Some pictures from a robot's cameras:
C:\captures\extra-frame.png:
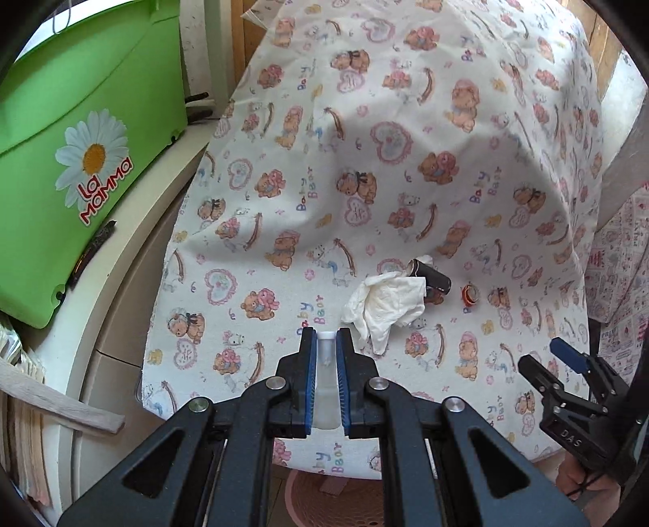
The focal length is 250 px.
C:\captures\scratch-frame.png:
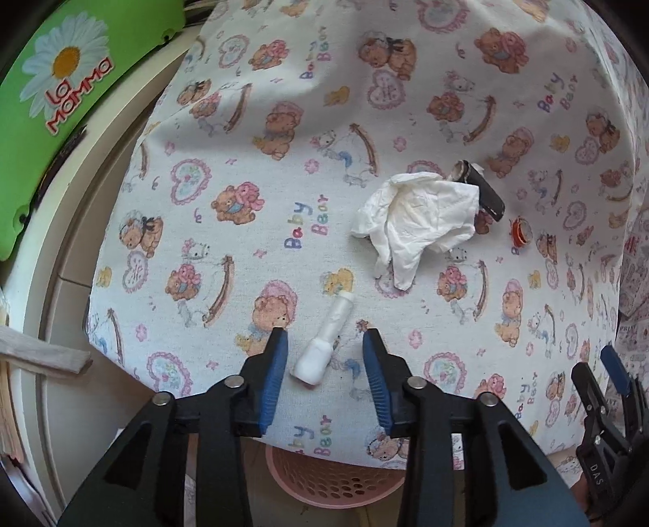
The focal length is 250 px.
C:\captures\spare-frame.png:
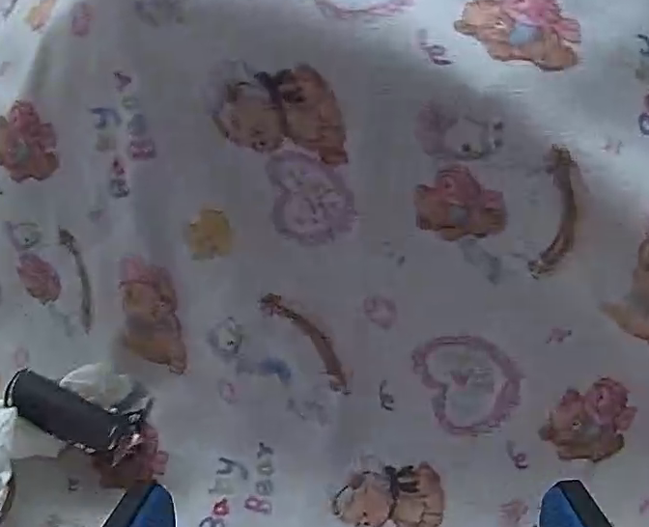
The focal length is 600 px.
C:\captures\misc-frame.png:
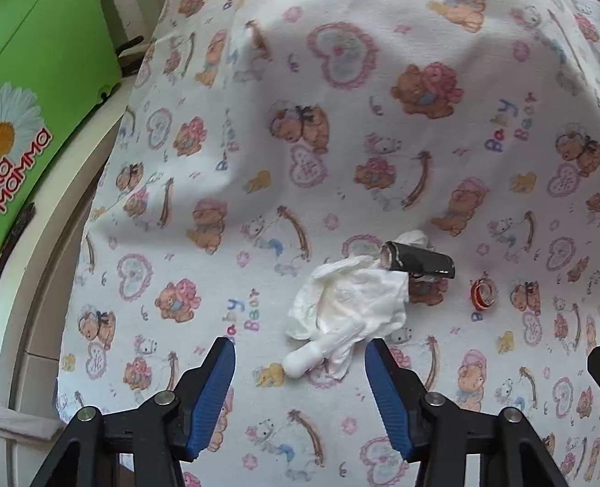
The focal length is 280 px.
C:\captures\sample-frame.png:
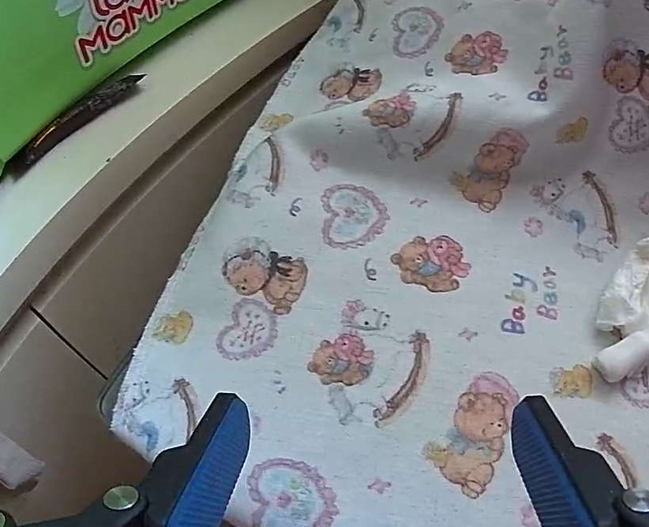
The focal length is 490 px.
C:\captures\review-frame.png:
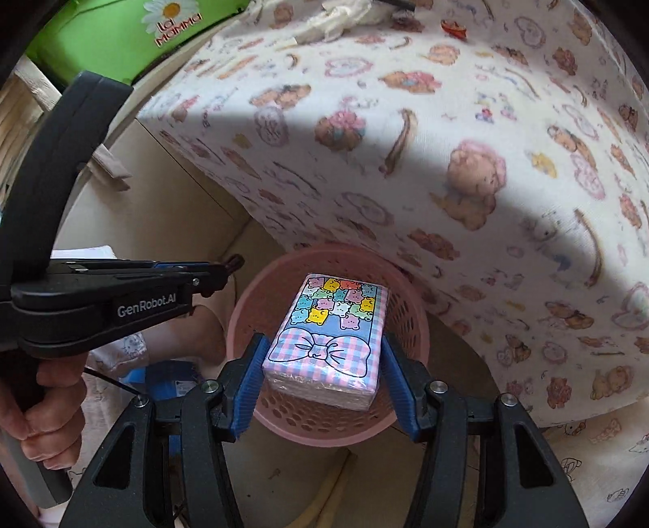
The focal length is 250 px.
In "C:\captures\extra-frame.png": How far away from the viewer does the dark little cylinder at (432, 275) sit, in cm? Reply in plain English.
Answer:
The z-distance from the camera to the dark little cylinder at (432, 275) is 20 cm.
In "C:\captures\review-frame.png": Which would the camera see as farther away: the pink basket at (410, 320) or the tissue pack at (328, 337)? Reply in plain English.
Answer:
Of the pink basket at (410, 320) and the tissue pack at (328, 337), the one with the larger depth is the pink basket.
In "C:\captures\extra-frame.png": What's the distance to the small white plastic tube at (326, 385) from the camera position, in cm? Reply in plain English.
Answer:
The small white plastic tube at (326, 385) lies at roughly 12 cm from the camera.
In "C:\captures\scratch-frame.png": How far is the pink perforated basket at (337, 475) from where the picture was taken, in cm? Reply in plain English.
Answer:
The pink perforated basket at (337, 475) lies at roughly 35 cm from the camera.
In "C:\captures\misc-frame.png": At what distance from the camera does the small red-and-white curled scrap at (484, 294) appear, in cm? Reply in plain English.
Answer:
The scene depth at the small red-and-white curled scrap at (484, 294) is 16 cm.
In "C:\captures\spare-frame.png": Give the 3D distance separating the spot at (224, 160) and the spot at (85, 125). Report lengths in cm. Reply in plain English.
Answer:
A string stretched from the spot at (224, 160) to the spot at (85, 125) would measure 5 cm.
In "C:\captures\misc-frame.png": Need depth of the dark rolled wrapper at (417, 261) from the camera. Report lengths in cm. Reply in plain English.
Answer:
The distance between the lens and the dark rolled wrapper at (417, 261) is 14 cm.
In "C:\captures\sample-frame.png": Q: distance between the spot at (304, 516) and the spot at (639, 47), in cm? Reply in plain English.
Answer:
In the real scene, the spot at (304, 516) and the spot at (639, 47) are separated by 24 cm, point to point.
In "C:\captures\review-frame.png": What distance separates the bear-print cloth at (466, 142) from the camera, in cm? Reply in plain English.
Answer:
Looking through the camera, the bear-print cloth at (466, 142) is about 8 cm away.
